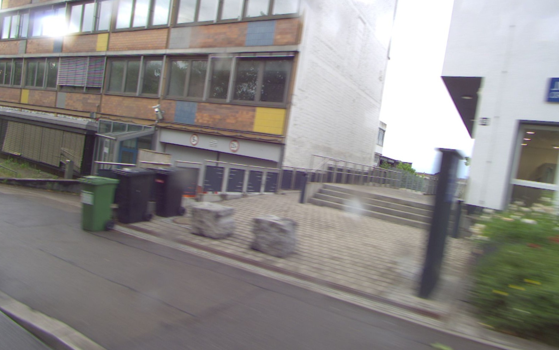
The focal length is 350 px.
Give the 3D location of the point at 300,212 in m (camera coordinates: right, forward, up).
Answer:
(0.59, 9.70, -1.01)

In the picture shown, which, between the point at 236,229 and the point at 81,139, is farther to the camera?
the point at 81,139

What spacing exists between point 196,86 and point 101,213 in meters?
13.6

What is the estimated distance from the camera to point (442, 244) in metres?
4.27

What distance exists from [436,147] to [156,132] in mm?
15296

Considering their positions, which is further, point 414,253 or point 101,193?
point 414,253

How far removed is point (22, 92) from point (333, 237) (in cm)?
2690

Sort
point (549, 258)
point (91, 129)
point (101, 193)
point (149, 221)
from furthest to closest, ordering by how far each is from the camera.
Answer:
point (91, 129) > point (149, 221) > point (101, 193) > point (549, 258)

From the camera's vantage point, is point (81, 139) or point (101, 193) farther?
point (81, 139)

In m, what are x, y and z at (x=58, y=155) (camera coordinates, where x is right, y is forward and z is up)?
(-12.94, 21.01, 1.08)

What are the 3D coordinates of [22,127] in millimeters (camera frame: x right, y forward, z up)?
(-16961, 23735, 2978)

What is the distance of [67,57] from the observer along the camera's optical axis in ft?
71.5

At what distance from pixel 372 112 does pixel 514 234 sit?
15.6 meters

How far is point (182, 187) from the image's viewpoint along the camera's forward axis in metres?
7.96

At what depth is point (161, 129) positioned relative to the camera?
17.2 m

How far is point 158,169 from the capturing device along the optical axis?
8.20 m

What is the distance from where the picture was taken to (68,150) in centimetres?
2041

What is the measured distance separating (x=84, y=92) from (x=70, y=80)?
5.78ft

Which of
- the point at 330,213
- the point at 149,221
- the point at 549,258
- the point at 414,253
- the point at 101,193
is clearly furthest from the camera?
the point at 330,213

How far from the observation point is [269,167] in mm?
14108

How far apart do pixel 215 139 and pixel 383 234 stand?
30.6 ft

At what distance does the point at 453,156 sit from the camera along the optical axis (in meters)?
4.24

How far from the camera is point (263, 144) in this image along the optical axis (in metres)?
13.9
